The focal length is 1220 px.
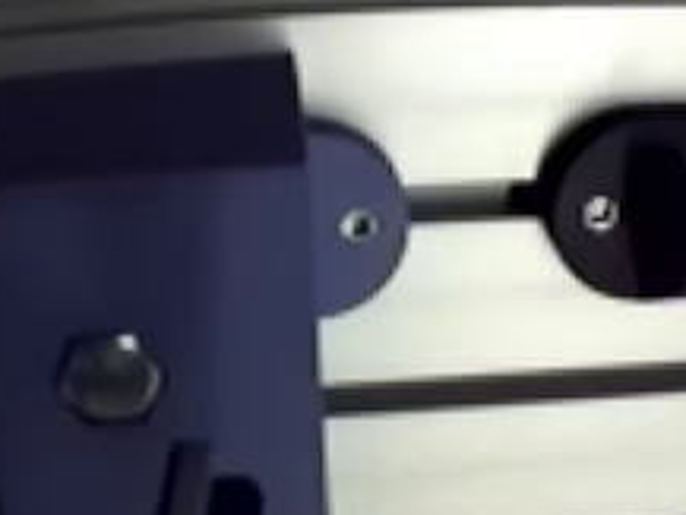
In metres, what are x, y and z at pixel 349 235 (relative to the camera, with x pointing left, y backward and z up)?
(-0.001, -0.266, 0.005)

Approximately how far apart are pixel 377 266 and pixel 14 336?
0.091 metres

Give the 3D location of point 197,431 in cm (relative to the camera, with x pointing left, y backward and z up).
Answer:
(2.6, -21.2, -3.1)

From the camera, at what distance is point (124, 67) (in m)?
0.253

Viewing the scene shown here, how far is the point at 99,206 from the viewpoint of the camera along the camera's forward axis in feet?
0.639

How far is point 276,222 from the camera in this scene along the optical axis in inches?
7.80

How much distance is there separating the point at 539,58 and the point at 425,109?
2.7 centimetres

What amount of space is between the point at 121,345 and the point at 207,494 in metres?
0.053

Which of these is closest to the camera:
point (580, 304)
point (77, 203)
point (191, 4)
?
point (77, 203)

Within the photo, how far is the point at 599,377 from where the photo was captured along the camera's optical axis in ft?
0.994

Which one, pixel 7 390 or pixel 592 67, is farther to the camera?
pixel 592 67

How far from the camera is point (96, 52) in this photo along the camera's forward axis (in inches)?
10.01

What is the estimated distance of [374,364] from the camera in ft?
0.951

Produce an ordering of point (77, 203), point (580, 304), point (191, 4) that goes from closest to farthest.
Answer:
point (77, 203)
point (191, 4)
point (580, 304)

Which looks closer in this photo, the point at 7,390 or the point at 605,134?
the point at 7,390

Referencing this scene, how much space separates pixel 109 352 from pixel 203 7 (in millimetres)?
89

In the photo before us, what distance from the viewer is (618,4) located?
25.8 centimetres

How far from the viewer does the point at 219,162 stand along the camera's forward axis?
0.643 feet

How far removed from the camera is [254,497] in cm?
16.3

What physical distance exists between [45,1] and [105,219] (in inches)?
3.21

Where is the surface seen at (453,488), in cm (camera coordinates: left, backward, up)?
(-2.9, -30.7, -5.9)

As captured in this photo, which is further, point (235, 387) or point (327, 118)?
point (327, 118)

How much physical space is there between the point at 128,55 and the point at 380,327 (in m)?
0.087
